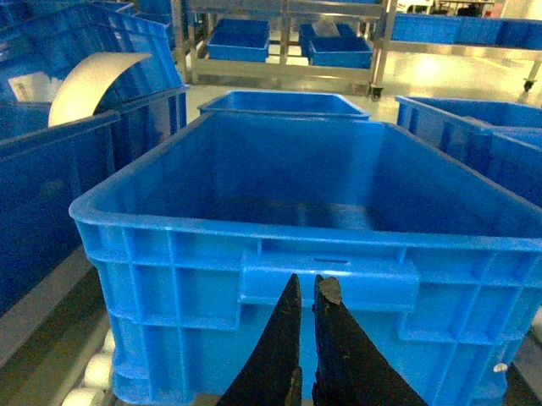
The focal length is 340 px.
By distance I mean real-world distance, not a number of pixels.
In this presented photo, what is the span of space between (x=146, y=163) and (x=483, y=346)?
0.292m

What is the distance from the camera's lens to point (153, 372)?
0.246 m

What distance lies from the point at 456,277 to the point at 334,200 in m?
0.422

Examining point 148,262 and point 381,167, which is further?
point 381,167

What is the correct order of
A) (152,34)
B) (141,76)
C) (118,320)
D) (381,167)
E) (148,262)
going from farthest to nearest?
(152,34), (141,76), (381,167), (118,320), (148,262)

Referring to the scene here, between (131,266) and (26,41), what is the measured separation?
56.6cm

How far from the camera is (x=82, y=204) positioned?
0.677ft

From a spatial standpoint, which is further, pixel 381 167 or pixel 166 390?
pixel 381 167

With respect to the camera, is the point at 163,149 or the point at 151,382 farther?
the point at 163,149

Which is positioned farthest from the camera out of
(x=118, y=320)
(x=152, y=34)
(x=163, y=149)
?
(x=152, y=34)

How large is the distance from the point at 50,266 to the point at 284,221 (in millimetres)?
326

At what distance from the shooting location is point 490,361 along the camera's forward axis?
9.59 inches

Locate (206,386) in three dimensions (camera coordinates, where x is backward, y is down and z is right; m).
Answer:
(-0.259, 0.133, -0.055)

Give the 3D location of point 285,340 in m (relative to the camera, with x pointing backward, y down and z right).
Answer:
(-0.072, 0.027, 0.001)

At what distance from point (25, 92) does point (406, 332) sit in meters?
0.698

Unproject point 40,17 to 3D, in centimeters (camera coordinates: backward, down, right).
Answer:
(-53.7, -30.7, -37.5)

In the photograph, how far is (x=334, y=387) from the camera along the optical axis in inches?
2.81

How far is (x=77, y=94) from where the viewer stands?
1.658 feet

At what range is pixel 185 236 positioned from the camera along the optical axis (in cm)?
19.6

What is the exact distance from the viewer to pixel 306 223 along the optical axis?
0.562 metres

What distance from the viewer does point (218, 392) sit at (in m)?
0.263

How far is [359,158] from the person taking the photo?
0.590 m

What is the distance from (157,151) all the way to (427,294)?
0.263 m
